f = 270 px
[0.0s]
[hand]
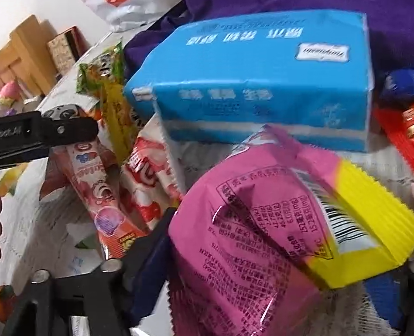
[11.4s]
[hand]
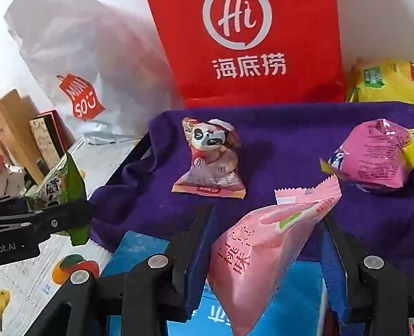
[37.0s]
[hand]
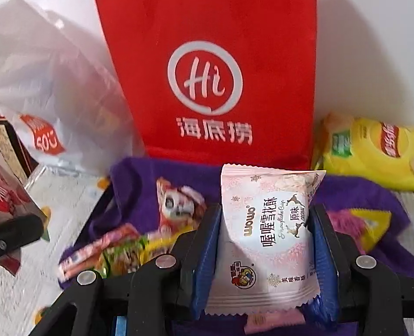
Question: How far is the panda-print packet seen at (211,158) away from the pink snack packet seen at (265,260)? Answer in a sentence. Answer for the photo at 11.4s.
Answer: Between the panda-print packet seen at (211,158) and the pink snack packet seen at (265,260), the distance is 18.7 cm.

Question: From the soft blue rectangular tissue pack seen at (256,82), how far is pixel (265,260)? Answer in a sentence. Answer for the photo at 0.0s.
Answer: As the crow flies, the soft blue rectangular tissue pack seen at (256,82) to pixel (265,260) is 8.9 cm.

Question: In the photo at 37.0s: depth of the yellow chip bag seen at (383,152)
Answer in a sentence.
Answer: Measured from the camera, the yellow chip bag seen at (383,152) is 29.2 cm away.

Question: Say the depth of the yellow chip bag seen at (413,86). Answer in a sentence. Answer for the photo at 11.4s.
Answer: Along the camera's viewing axis, the yellow chip bag seen at (413,86) is 25.0 cm out.

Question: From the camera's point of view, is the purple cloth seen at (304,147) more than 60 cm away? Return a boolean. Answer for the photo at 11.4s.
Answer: false

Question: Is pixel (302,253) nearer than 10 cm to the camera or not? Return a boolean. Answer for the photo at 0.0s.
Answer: true

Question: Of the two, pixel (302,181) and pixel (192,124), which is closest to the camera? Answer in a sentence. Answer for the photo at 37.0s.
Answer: Out of pixel (302,181) and pixel (192,124), closest to the camera is pixel (302,181).

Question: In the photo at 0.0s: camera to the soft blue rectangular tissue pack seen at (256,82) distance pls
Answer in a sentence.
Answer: The soft blue rectangular tissue pack seen at (256,82) appears at a camera distance of 12.7 cm.

